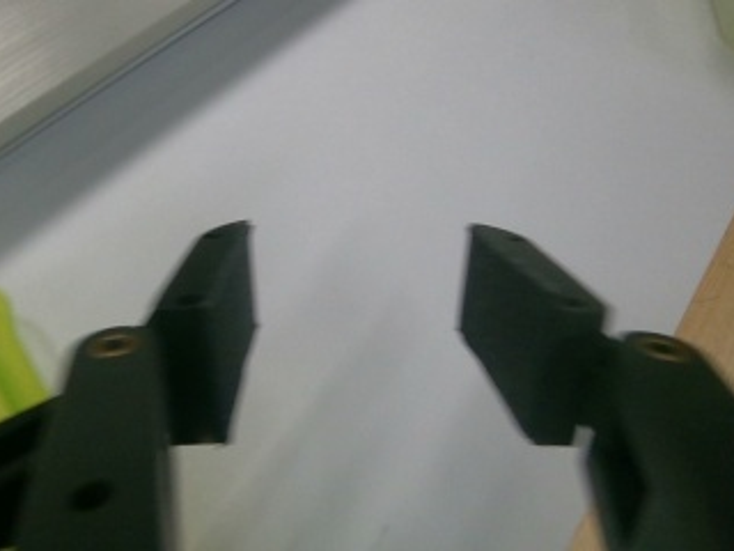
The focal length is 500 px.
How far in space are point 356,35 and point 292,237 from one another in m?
0.124

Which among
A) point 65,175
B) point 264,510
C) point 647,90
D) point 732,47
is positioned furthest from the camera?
point 732,47

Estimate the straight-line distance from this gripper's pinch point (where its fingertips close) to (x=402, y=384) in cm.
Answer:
6.7

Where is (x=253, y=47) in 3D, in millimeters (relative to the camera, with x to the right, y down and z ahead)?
(-56, -112, 239)

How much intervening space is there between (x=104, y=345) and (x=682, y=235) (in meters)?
0.216

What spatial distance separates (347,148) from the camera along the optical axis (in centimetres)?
21.5

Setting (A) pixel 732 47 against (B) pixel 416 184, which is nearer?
(B) pixel 416 184

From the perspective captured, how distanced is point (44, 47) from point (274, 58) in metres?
0.101

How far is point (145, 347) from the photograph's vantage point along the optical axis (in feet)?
0.237

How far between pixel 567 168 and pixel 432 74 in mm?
77

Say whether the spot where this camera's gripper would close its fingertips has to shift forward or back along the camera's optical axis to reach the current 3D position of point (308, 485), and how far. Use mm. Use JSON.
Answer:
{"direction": "forward", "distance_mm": 37}

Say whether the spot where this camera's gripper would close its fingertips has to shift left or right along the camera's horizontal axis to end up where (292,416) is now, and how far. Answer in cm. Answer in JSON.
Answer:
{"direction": "left", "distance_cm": 2.5}

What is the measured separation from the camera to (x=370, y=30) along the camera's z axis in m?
0.253

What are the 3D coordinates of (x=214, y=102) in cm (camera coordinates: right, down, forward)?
(-6.9, -7.8, 22.0)

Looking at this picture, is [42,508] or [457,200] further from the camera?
[457,200]

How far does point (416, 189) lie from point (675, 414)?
0.153 m

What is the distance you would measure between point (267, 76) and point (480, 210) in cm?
11.7

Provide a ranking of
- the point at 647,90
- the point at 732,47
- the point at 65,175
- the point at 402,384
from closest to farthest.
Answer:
1. the point at 402,384
2. the point at 65,175
3. the point at 647,90
4. the point at 732,47

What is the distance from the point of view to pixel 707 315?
0.212 metres

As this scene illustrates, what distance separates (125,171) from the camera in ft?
0.649

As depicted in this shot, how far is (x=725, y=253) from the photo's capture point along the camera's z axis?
22.8 cm

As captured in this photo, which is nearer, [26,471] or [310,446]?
[26,471]

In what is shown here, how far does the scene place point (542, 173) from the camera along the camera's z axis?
0.716 ft

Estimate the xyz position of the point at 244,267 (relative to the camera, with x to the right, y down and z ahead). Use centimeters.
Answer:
(-2.6, -0.2, 10.4)

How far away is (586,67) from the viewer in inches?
9.99

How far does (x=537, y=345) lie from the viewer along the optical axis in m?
0.085

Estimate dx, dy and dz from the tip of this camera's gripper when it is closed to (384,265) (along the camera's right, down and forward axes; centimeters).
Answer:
(0.6, -0.6, 7.8)
